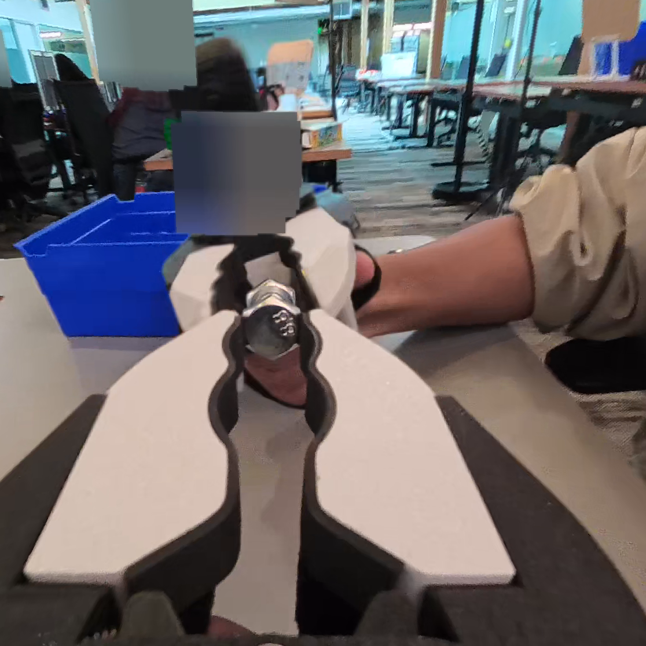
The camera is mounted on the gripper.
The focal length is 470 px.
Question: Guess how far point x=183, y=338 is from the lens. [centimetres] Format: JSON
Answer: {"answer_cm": 10.9}

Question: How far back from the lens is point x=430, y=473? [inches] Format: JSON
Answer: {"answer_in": 3.1}

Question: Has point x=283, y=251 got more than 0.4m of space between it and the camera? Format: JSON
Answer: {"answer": false}

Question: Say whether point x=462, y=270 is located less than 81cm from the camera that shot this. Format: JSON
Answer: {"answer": true}

